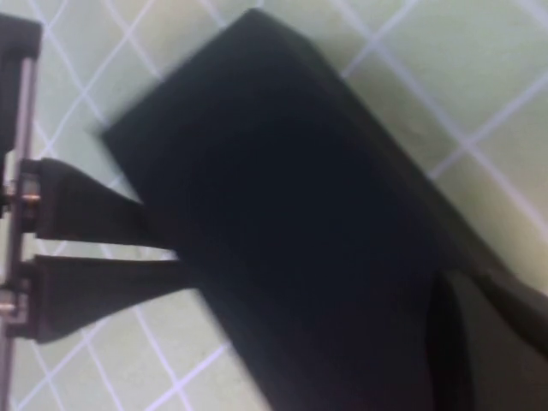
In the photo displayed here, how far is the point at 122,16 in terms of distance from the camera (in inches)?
11.13

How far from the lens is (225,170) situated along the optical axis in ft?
0.552

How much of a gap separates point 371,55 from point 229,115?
0.239 feet

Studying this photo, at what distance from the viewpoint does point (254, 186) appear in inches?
6.43

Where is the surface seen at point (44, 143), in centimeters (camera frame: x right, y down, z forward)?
(-13.4, -4.3, 30.7)

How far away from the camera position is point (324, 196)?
15.3cm

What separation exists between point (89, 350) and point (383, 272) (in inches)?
7.49

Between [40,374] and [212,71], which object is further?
[40,374]

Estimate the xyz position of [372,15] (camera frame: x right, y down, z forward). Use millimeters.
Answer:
(40, -80, 207)

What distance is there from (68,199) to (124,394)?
0.131 meters

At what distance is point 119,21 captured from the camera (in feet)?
0.931

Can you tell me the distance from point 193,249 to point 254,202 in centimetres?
2.9

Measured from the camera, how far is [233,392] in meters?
0.228

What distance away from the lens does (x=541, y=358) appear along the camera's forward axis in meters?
0.082

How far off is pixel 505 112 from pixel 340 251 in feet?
0.268

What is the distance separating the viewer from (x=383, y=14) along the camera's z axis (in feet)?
0.674

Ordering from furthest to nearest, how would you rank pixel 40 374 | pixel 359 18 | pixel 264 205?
pixel 40 374
pixel 359 18
pixel 264 205

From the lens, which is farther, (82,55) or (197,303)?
(82,55)

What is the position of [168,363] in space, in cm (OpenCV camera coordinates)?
(-4.9, 7.0, 24.7)

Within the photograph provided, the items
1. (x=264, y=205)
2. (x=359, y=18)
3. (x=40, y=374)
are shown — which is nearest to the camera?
(x=264, y=205)

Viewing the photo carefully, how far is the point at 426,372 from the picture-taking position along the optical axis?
0.138m

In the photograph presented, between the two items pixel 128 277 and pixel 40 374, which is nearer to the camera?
pixel 128 277

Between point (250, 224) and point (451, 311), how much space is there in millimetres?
77
